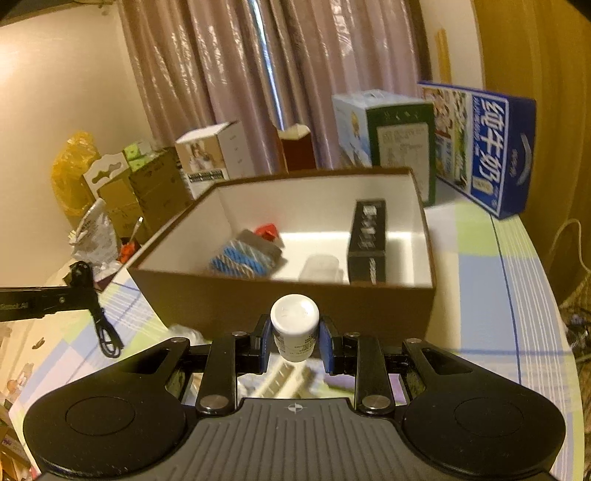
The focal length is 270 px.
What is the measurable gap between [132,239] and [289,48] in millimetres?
1205

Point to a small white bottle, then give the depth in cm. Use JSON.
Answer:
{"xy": [294, 327], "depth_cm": 12.8}

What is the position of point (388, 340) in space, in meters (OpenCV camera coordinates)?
(0.086, 0.079, 0.240)

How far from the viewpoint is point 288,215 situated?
476 millimetres

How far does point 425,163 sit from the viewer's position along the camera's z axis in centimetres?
42.8

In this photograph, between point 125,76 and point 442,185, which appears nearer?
point 442,185

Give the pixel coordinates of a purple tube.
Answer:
[342,380]

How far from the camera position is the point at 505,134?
315 mm

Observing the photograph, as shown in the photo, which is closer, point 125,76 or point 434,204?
point 434,204

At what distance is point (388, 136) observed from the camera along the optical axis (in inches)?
15.74

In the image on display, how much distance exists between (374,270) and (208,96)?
1591mm

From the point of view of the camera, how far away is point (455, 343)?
0.859ft

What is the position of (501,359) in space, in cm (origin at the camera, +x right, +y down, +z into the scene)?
(22.5, 11.4, 22.4)

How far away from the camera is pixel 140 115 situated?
1602 millimetres

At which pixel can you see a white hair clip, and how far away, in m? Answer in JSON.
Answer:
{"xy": [281, 380], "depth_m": 0.254}

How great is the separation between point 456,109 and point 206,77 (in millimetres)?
1453

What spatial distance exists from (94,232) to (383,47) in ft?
5.318

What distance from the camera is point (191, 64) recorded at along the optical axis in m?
1.256

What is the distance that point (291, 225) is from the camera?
48.7 cm

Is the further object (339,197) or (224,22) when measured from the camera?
(224,22)
